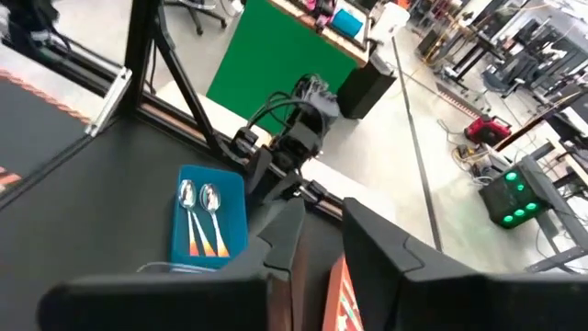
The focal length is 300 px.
| camera-to-point at (23, 66) distance (centimeters) | 61 |
| greater camera distance (the point at (188, 25), the point at (531, 26)) | point at (531, 26) |
| closer one (the point at (506, 149), the point at (336, 236)) | point at (336, 236) |
| more distant: the point at (417, 160) or the point at (194, 254) | point at (417, 160) |
| the point at (336, 236) / the point at (531, 26) distance (centimeters) | 515 |
| point-to-point distance the point at (194, 254)–the point at (417, 160) (centimeters) | 284 |
